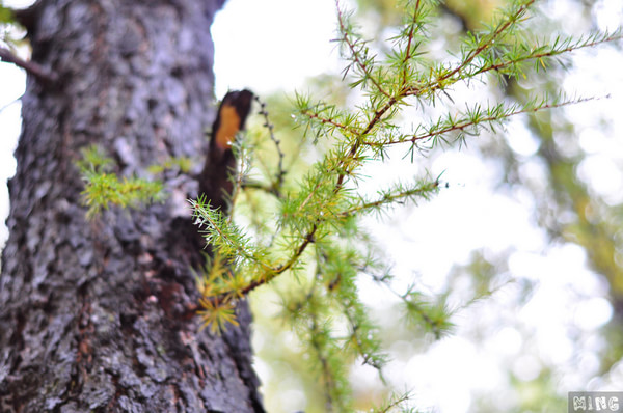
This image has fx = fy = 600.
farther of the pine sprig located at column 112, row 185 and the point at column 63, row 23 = point at column 63, row 23
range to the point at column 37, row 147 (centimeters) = 77.8
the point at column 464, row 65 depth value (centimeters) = 47.1
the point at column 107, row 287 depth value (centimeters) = 65.9
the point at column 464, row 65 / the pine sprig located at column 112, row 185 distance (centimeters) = 36.9
